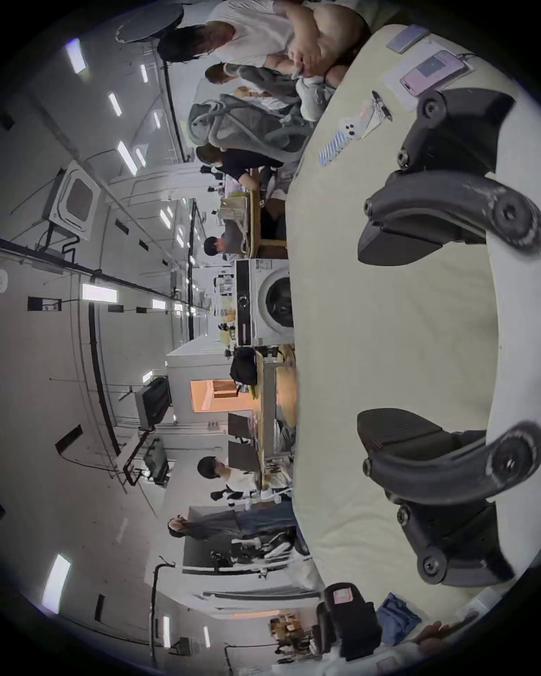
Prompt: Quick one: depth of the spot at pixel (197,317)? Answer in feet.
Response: 24.8 feet.

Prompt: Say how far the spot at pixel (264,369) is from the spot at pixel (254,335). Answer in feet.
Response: 0.9 feet.

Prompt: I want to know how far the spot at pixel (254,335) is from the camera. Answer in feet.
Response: 4.3 feet.

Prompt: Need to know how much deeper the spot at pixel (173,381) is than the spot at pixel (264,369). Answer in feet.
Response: 15.4 feet.

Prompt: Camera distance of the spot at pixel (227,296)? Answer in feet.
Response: 4.8 feet.

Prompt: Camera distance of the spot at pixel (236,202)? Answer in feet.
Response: 4.0 feet.

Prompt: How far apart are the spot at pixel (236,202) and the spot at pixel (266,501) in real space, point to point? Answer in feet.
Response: 17.8 feet.

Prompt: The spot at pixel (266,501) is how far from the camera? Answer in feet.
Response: 12.1 feet.

